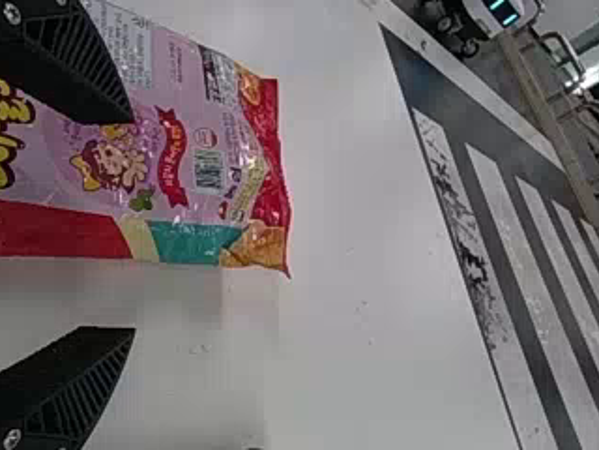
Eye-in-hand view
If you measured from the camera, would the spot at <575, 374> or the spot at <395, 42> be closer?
The spot at <575, 374>.
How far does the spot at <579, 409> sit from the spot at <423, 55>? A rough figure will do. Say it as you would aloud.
Two hundred ninety centimetres.
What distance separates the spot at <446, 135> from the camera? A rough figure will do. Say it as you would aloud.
Three hundred nine centimetres.
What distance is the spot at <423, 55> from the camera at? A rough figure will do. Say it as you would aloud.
Three hundred sixty-two centimetres.
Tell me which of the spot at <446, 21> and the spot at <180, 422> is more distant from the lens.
The spot at <446, 21>.
